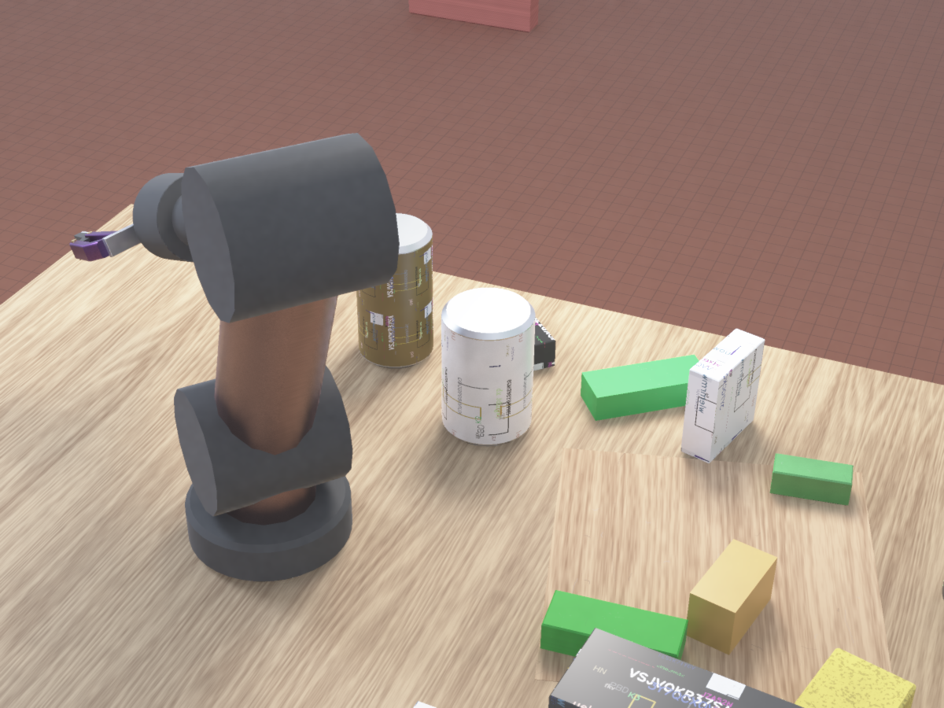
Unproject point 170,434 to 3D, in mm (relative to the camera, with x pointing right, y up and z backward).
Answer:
(-246, -66, -1198)

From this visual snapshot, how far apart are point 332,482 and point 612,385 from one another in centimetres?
26.3

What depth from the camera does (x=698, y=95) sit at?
3259mm

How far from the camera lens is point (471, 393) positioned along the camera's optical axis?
1.156m

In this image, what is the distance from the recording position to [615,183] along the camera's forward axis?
2907 mm

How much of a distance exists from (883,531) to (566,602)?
0.880 feet

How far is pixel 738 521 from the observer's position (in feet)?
3.648

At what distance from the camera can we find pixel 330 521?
3.469ft

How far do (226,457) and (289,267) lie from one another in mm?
217

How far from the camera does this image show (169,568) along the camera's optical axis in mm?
1065

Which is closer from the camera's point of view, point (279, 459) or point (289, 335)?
point (289, 335)

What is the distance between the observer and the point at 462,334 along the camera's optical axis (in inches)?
44.50

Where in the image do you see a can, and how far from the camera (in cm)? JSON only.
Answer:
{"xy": [400, 304], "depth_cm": 123.7}

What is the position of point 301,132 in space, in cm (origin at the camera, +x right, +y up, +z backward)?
(-35.9, 46.6, -309.0)

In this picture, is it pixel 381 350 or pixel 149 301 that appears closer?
pixel 381 350

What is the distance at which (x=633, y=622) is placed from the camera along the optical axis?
98.9 centimetres

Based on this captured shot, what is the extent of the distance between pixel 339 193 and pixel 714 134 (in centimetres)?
236.7

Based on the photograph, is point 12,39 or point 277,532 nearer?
point 277,532
